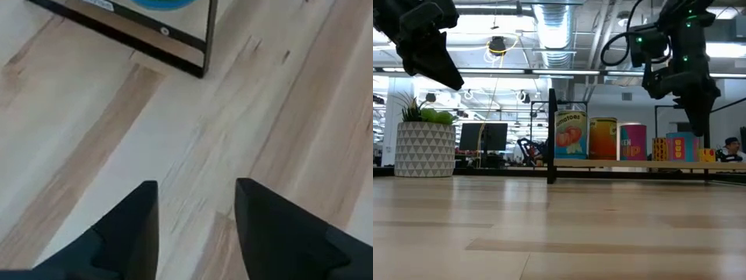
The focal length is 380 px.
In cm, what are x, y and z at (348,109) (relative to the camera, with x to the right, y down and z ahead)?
(13.3, -2.5, 31.8)

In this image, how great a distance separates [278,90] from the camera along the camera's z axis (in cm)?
32.5

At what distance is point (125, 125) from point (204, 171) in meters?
0.074

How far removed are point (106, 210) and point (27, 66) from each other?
154 mm

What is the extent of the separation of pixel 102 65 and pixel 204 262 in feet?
0.614

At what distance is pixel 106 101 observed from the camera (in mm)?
313

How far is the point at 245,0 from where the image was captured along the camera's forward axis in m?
0.371

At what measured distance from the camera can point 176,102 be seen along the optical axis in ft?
1.032

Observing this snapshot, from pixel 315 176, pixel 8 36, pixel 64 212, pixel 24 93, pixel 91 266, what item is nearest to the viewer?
pixel 91 266

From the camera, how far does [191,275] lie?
0.254 metres

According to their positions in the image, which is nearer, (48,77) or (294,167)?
(294,167)

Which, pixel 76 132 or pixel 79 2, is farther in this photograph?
pixel 79 2

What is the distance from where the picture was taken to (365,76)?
0.334m

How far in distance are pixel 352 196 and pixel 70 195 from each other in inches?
8.17

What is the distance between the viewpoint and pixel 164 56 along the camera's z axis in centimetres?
33.0

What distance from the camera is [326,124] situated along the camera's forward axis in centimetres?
31.1

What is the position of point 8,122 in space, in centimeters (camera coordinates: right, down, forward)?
(-14.7, -1.4, 30.0)

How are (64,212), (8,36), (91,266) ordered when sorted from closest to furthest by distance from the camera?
(91,266), (64,212), (8,36)

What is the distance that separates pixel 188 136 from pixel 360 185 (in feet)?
0.437

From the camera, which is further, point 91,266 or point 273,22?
point 273,22

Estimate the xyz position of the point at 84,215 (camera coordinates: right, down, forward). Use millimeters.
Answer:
(-75, 55, 269)

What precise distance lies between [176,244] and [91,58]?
18.0 centimetres

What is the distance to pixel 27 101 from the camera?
31.0 centimetres
